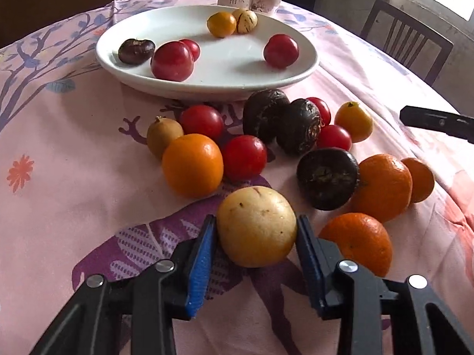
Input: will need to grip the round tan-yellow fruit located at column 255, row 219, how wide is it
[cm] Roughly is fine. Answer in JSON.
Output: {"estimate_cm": 4}
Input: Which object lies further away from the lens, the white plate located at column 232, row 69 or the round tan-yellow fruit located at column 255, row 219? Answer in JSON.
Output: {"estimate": "white plate"}
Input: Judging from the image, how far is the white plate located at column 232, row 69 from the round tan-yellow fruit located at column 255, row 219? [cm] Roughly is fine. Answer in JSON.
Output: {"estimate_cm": 19}
